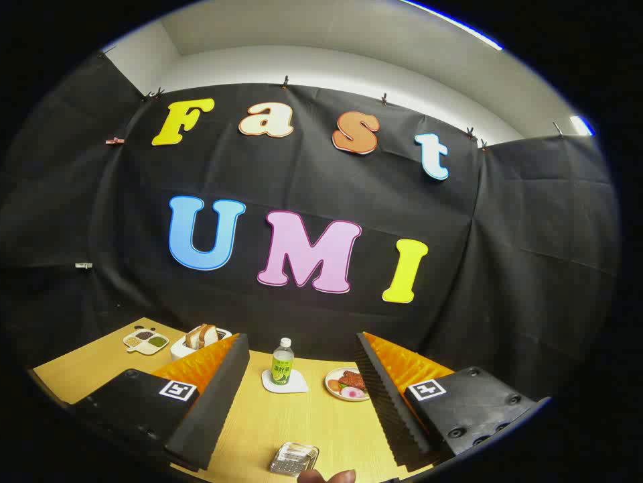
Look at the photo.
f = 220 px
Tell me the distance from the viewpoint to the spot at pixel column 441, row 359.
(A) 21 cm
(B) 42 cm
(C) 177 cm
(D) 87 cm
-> D
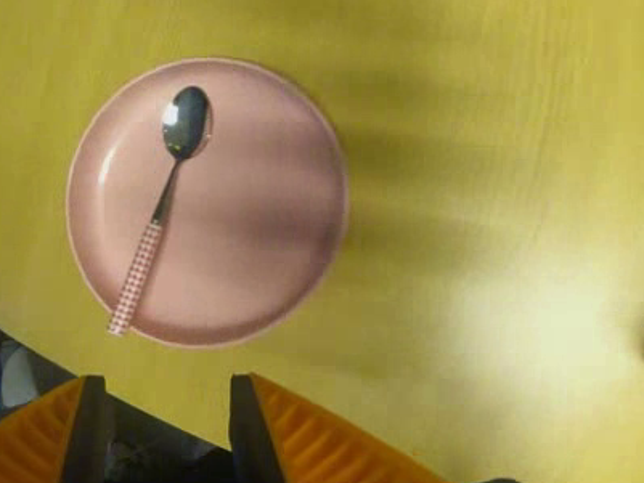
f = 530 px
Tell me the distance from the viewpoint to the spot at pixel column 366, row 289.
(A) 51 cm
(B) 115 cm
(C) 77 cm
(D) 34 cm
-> D
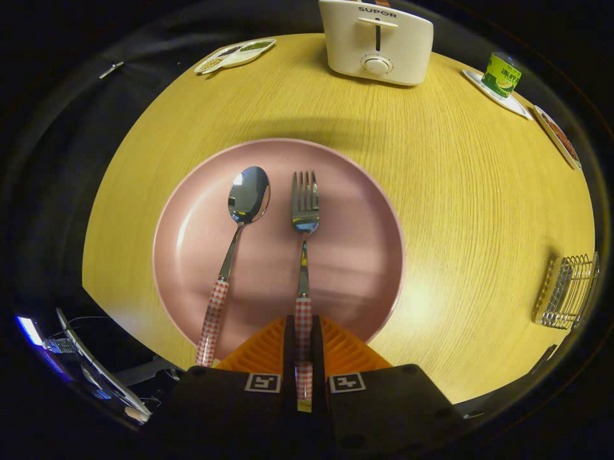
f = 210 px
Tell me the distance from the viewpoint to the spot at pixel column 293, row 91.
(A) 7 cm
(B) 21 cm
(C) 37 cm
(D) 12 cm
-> B
